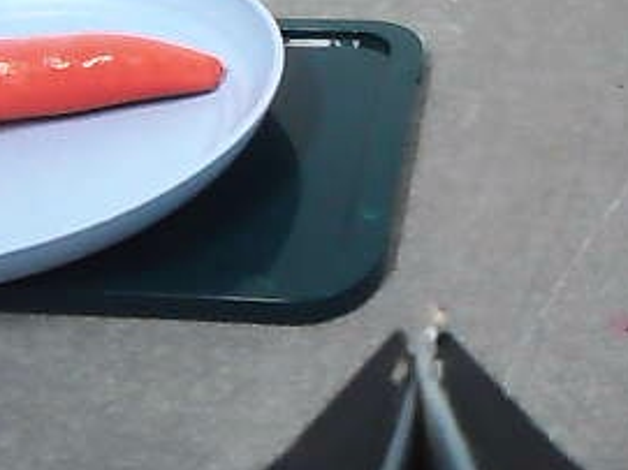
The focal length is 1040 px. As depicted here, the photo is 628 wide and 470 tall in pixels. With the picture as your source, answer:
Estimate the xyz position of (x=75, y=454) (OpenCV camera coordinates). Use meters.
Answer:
(-0.059, 0.054, 0.273)

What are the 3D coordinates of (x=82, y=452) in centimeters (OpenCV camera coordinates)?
(-5.7, 5.4, 27.3)

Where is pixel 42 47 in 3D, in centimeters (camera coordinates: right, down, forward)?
(-9.1, -6.4, 36.2)

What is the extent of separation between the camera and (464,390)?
0.111m

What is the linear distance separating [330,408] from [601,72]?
310 millimetres

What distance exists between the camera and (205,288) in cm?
30.5

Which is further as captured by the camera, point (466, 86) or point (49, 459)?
point (466, 86)

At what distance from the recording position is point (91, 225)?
0.291 metres

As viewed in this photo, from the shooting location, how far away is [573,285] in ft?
0.985

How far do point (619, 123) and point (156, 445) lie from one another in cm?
19.4

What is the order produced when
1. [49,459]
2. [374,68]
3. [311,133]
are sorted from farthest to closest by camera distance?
[374,68]
[311,133]
[49,459]

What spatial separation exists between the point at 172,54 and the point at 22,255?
11.0 cm

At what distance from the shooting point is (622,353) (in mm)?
280

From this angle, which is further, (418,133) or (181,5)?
(181,5)

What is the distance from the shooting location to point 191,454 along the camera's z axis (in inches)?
10.60

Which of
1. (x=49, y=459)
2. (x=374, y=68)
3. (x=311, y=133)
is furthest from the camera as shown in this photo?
(x=374, y=68)

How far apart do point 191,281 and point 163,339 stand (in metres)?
0.018

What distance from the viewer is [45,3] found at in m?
0.423

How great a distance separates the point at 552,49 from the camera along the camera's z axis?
1.316 ft

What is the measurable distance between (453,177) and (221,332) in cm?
9.6

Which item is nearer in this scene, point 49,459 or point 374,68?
point 49,459

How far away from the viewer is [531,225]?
1.059 ft

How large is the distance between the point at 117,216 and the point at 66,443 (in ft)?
0.197
